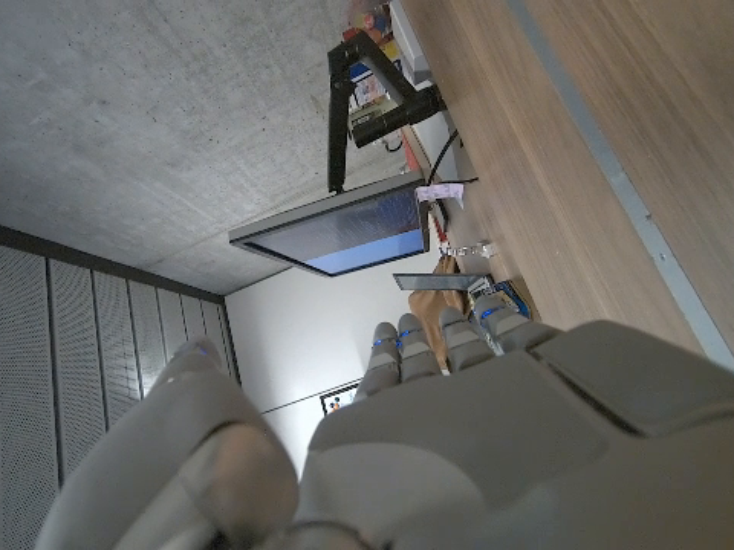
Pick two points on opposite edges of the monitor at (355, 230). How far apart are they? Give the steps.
Actual span ~ 35.6 cm
Edge pixels: (269, 256), (426, 209)
Apparent span = sqrt((426 - 269)**2 + (256 - 209)**2) = 164 px
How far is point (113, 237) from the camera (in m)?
1.598
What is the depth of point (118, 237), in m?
1.608
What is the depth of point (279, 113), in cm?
125.2
